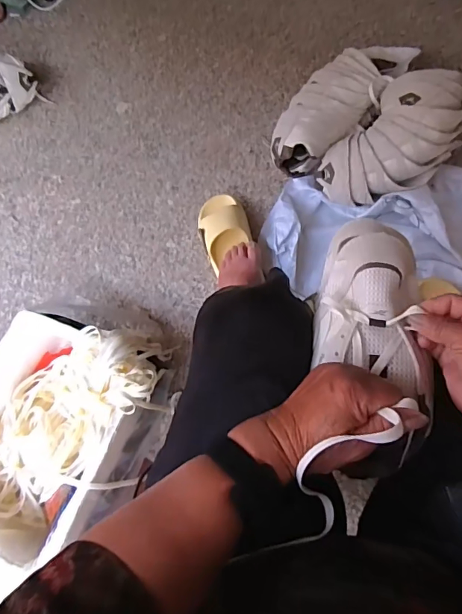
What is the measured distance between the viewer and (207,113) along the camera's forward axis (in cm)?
103.9

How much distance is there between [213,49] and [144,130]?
1.007 feet

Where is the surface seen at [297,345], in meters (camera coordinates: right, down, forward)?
(0.066, 0.036, 0.435)

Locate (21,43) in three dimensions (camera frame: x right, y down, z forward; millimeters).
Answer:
(-581, -733, 1151)

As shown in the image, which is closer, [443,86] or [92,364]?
[92,364]

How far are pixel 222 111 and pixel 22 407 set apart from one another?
779 millimetres

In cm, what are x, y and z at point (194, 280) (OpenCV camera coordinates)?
(-7.6, -6.0, 92.1)

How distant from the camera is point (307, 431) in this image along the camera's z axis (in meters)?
0.337

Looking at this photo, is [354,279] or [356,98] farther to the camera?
[356,98]

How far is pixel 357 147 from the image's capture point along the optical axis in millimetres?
848

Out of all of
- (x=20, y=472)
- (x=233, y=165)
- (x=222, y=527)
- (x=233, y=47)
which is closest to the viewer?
(x=222, y=527)

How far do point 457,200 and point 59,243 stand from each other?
2.881 ft

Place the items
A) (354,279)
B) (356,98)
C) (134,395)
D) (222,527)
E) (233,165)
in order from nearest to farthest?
(222,527), (354,279), (134,395), (356,98), (233,165)

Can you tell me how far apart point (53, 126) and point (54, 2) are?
44.5 centimetres

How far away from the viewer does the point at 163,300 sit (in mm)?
914

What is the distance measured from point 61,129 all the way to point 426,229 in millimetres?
896

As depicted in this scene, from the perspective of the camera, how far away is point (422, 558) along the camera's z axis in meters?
0.358

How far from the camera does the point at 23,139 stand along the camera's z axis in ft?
3.474

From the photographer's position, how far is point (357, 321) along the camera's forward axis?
1.354 feet

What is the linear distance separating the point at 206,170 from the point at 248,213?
6.14 inches

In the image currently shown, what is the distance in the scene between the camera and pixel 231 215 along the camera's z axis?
2.873 ft

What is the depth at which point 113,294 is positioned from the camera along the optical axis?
93.2 centimetres

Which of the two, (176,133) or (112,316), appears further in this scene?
(176,133)
